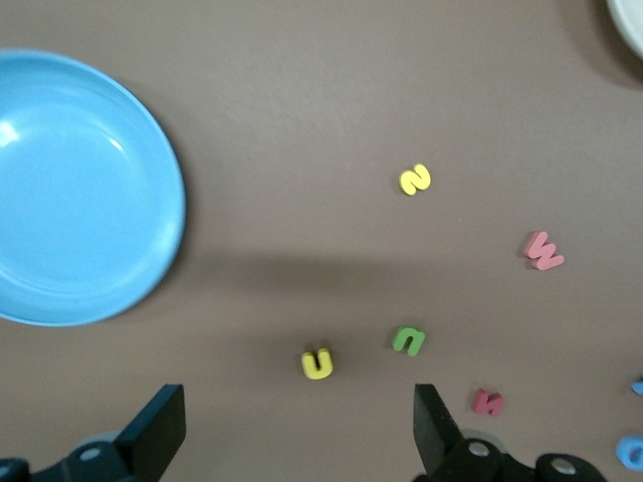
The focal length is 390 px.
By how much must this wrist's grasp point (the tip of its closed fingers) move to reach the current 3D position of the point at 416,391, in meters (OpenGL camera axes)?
(0.045, 0.008, 0.019)

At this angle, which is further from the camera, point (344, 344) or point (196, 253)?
point (344, 344)

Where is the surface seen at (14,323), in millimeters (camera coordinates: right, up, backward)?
(-253, -64, -314)

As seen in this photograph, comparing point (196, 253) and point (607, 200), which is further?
point (607, 200)

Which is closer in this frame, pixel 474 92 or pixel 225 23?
pixel 225 23

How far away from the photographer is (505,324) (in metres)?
0.354

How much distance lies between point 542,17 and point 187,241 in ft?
1.116

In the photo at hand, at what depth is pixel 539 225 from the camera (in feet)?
1.120

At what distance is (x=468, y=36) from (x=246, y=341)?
0.311 m

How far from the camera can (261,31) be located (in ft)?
0.975

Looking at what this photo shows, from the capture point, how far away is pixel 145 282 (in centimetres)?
29.7

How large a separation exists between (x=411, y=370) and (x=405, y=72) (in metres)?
0.256

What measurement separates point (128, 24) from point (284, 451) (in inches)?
14.82

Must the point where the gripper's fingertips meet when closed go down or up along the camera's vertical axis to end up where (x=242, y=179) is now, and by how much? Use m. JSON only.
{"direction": "up", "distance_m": 0.116}

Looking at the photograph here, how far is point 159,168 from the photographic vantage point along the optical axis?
0.966 feet

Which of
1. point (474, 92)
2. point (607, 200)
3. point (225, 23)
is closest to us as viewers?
point (225, 23)

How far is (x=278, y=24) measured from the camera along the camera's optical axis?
0.297 metres

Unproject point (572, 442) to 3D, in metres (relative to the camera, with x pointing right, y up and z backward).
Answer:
(0.244, -0.194, -0.381)

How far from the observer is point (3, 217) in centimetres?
29.6

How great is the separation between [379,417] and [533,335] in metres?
0.162

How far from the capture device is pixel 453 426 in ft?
0.386

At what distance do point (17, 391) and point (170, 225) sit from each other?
0.645ft

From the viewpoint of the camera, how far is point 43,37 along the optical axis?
0.937 feet

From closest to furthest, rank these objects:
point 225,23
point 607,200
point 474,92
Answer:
1. point 225,23
2. point 474,92
3. point 607,200

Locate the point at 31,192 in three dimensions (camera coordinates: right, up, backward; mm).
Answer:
(-225, 41, -296)

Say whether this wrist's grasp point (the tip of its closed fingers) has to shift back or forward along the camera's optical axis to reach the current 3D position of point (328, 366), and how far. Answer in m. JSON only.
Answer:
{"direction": "forward", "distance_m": 0.176}

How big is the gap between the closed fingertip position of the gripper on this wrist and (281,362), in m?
0.183
